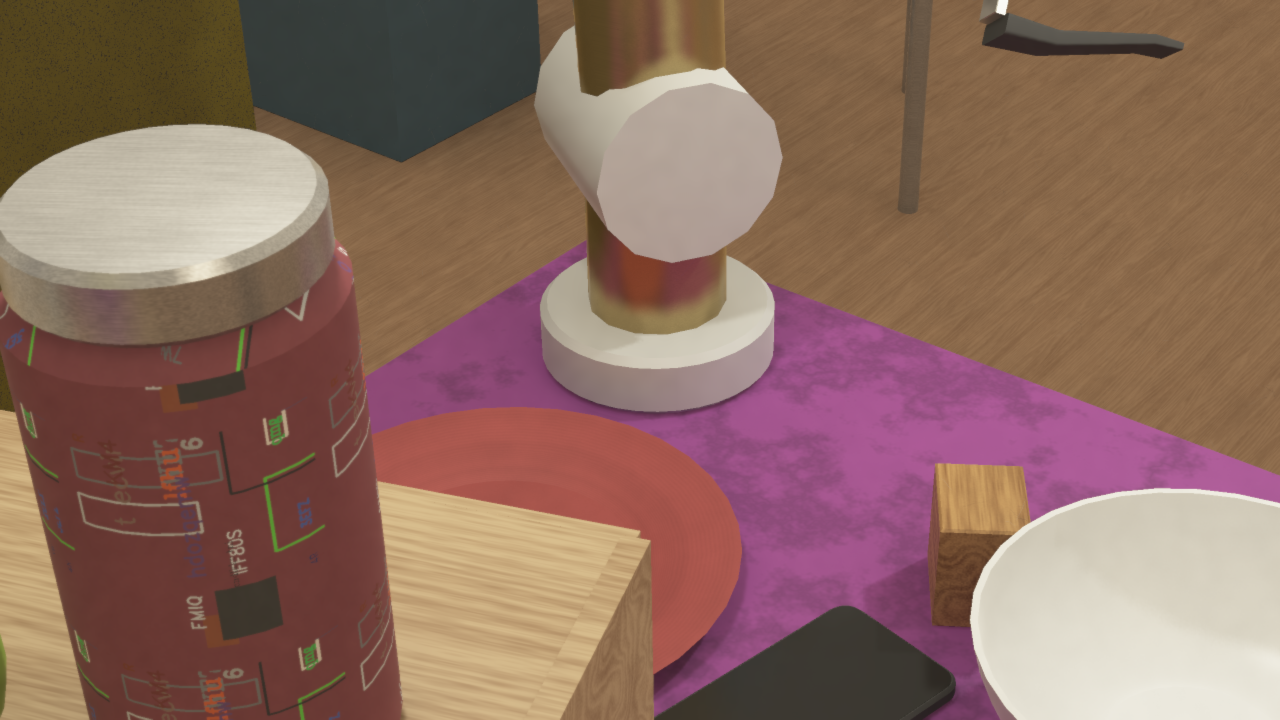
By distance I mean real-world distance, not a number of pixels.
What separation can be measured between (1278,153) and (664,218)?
2.014m

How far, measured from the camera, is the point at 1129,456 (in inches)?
37.88

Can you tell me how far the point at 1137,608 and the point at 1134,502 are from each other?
0.154 feet

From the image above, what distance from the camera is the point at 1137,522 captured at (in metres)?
0.831

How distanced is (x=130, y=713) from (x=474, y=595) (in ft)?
0.334

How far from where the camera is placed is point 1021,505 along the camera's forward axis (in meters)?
0.839

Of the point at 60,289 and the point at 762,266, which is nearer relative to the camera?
the point at 60,289

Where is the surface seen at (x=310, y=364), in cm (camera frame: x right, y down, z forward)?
(-5.9, 0.1, 34.1)

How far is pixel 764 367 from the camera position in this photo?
1024 mm

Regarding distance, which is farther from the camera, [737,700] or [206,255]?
[737,700]

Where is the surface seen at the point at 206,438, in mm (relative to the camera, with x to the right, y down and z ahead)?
(-76, 14, 334)

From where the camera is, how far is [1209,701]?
2.649ft

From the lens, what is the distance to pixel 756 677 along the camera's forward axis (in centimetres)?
81.9

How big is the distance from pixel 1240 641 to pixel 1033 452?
0.173 metres

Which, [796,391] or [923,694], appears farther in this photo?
[796,391]

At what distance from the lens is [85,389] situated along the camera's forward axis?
32.8 cm

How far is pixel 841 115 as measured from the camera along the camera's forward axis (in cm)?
285.5

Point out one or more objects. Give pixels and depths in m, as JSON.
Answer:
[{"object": "block", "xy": [969, 531], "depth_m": 0.826}]
